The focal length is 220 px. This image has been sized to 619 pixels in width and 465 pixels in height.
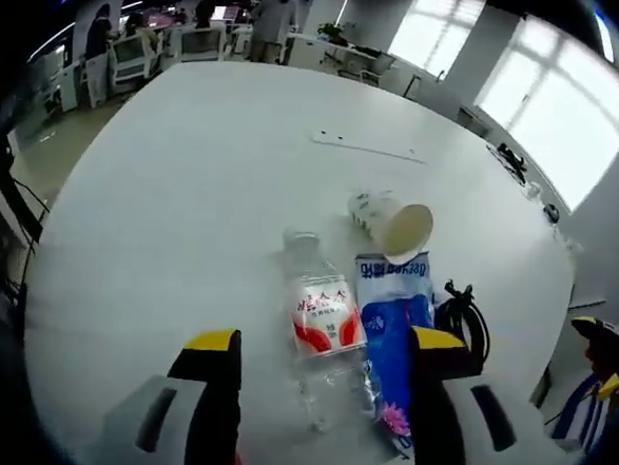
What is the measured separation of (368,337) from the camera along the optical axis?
0.561ft

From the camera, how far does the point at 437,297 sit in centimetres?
23.8

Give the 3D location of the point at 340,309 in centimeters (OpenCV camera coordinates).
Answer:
(2.0, 5.3, 14.5)

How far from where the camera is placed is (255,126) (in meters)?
0.359

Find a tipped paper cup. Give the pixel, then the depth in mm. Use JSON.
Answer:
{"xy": [393, 224], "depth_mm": 187}

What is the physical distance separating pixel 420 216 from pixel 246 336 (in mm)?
192

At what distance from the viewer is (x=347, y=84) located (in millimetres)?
702

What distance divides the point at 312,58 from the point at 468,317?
10.562ft

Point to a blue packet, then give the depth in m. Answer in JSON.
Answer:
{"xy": [393, 336], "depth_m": 0.173}

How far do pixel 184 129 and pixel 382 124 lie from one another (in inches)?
18.40

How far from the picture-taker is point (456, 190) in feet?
1.390

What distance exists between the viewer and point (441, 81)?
2.231 metres

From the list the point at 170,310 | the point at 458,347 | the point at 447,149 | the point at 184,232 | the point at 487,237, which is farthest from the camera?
the point at 447,149

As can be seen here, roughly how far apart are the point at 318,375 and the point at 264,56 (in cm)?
284.9

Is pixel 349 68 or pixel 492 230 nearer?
pixel 492 230

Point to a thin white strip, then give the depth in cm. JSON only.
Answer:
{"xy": [365, 147], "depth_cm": 40.6}

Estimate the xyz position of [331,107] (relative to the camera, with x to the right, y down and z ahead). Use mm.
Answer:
(51, -316, 497)

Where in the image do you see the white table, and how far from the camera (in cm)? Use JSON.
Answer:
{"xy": [170, 173], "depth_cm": 25.0}

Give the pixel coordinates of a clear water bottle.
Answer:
(323, 321)

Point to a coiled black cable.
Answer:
(462, 317)

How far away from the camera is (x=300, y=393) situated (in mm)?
150

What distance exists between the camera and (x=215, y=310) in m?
0.175

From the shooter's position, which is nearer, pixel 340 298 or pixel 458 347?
pixel 458 347
